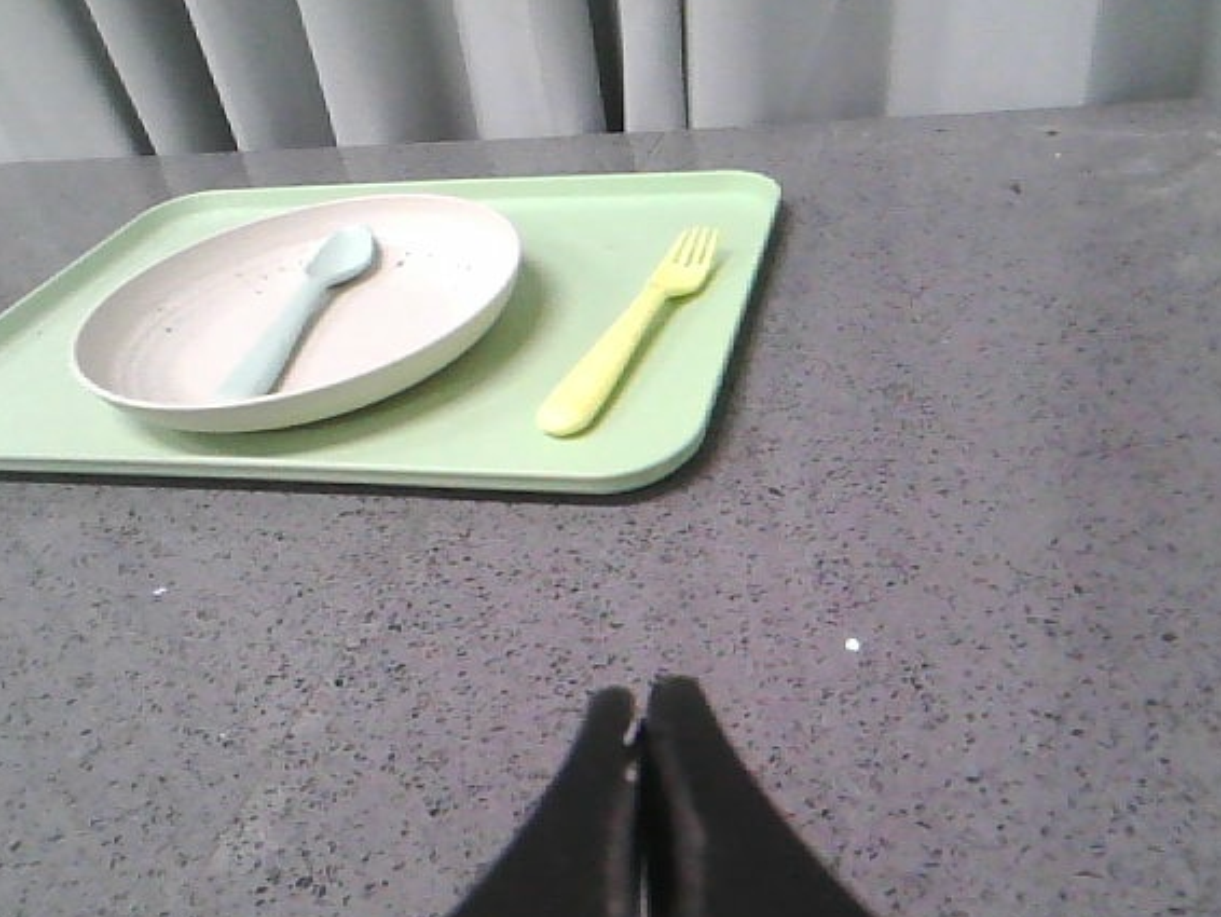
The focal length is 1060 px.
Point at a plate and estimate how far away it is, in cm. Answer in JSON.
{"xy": [165, 337], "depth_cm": 49.6}
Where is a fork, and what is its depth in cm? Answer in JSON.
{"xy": [572, 406], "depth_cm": 40.5}
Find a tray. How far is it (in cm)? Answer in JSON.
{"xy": [596, 229], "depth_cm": 54.7}
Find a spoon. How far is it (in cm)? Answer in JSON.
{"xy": [348, 251], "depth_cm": 53.4}
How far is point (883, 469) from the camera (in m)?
0.361
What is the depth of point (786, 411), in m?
0.398
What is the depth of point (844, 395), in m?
0.401
